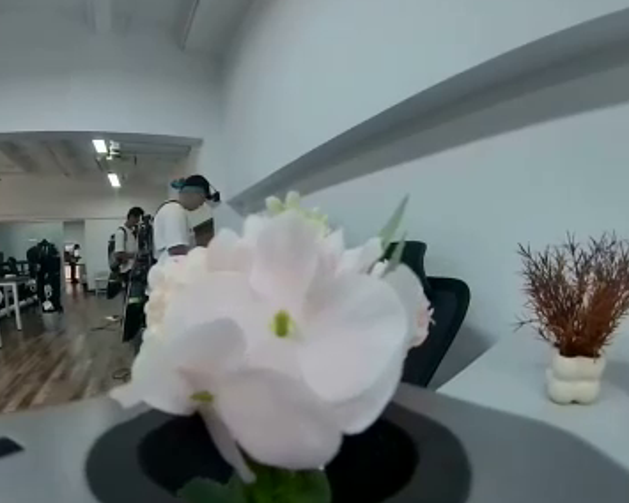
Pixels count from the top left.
### Distance from camera to the point at <399, 133>: does it exceed 200 cm? Write 1 for yes and 0 for no.
0

### So is the point at <523, 231> further from the camera than 50 cm, would you say? Write 1 for yes and 0 for no.
1

### Does the point at <342, 162> lie farther from the camera than the point at <201, 139>? Write 1 for yes and 0 for no.
0

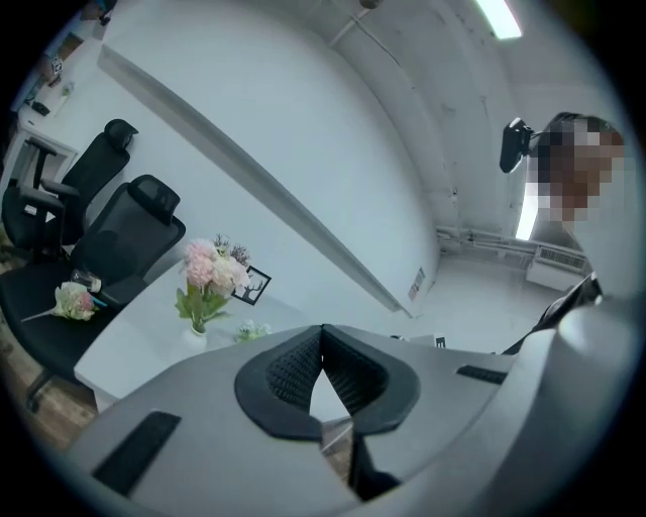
### Distance from camera to the pink flowers at pixel <211, 267>: does it exceed 50 cm? Write 1 for yes and 0 for no.
0

### So is the point at <217, 196> further from the camera than 40 cm, would you say? Write 1 for yes and 0 for no.
1

### Does the point at <284, 324> lie farther from the camera than the point at <437, 189>? Write 1 for yes and 0 for no.
0

